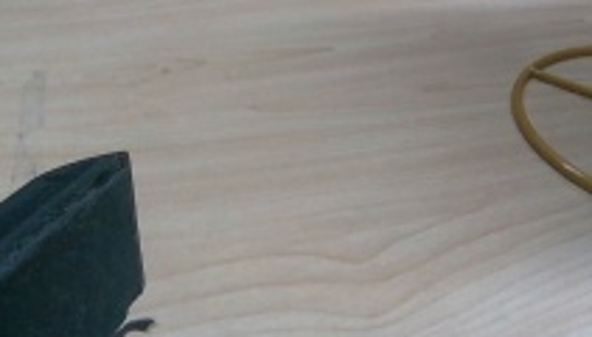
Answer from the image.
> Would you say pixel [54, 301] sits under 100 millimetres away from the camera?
Yes
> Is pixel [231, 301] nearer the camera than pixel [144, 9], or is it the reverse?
Pixel [231, 301]
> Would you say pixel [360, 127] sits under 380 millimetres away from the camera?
Yes
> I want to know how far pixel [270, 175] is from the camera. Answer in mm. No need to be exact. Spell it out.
Two hundred sixty-six millimetres
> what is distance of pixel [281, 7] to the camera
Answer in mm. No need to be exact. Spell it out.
Four hundred millimetres
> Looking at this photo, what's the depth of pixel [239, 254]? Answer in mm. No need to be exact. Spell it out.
Two hundred thirty millimetres
